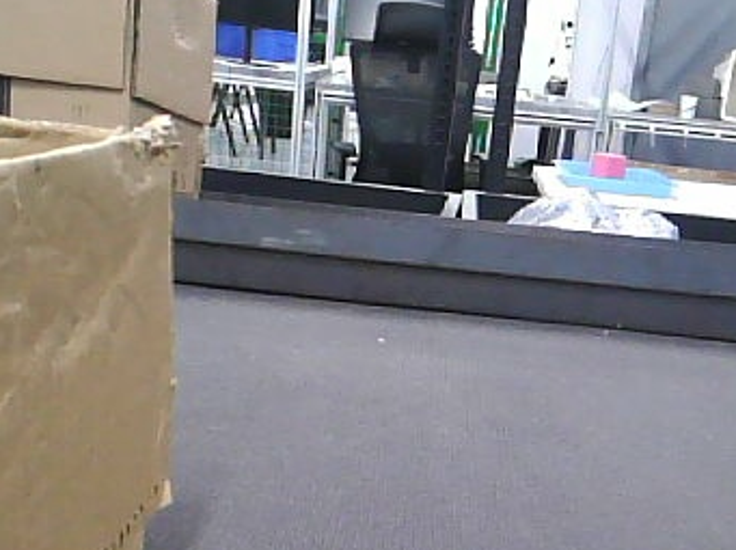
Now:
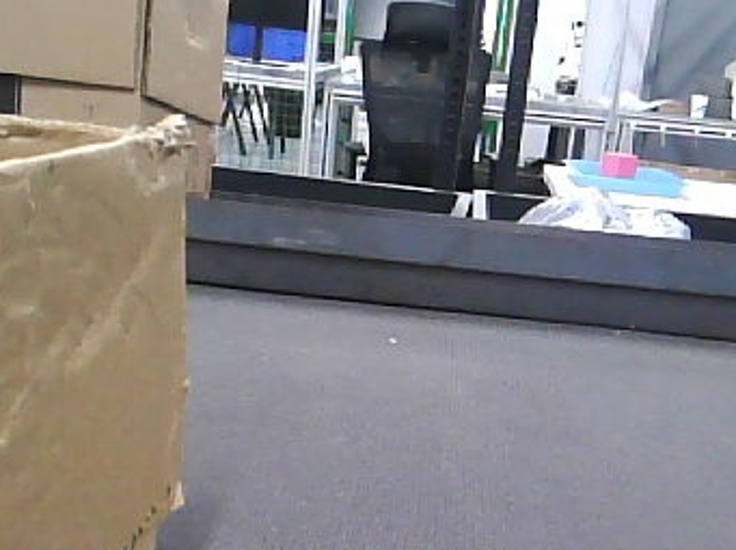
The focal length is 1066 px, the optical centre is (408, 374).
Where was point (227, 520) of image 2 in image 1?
[216, 519]
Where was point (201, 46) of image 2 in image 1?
[190, 47]
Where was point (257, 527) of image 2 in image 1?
[246, 525]
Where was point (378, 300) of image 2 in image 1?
[367, 300]
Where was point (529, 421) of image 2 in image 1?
[517, 420]
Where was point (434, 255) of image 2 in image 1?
[423, 255]
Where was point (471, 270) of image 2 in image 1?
[460, 270]
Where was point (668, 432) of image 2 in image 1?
[654, 430]
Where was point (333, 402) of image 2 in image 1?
[321, 401]
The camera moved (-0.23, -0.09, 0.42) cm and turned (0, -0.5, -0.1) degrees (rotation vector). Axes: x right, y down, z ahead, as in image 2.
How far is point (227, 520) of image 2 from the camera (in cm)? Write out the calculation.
Match in image 1: (216, 519)
Lens distortion: small
Without the rotation = (216, 519) rotated by (0, 0.5, 0.1) degrees = (225, 518)
Disparity in x = 225 - 227 = -2 px, too small to triangulate
Depth by eye ≈ 54.4 cm
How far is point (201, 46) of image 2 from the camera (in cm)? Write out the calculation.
Match in image 1: (190, 47)
Lens distortion: small
Without the rotation = (190, 47) rotated by (0, 0.5, 0.1) degrees = (200, 47)
Disparity in x = 200 - 201 = -1 px, too small to triangulate
Depth by eye ≈ 105.9 cm
